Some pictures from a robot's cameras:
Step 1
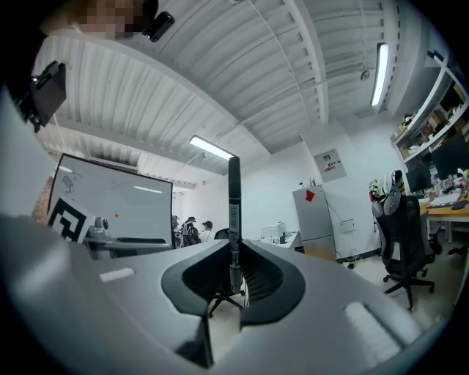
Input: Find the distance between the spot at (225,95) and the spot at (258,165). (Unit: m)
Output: Best guess: 1.89m.
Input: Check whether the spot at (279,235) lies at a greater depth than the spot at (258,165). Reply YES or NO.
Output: NO
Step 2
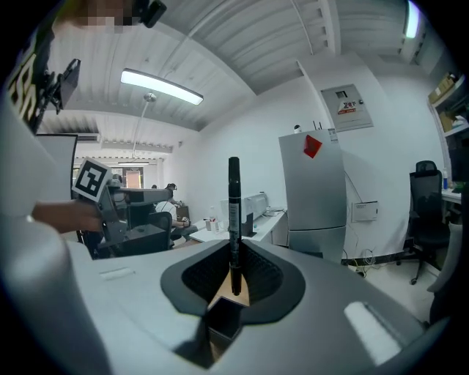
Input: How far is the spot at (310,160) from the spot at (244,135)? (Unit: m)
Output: ~1.29m
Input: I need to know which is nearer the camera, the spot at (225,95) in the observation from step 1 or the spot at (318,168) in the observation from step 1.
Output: The spot at (225,95) in the observation from step 1 is closest.
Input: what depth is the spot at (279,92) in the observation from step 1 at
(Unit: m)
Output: The spot at (279,92) in the observation from step 1 sits about 1.32m away.
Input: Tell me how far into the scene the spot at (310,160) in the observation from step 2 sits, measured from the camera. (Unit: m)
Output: 0.77m from the camera.
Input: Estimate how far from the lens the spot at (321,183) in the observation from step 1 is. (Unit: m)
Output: Its depth is about 1.73m.
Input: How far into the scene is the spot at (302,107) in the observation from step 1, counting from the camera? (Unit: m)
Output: Roughly 1.59m.
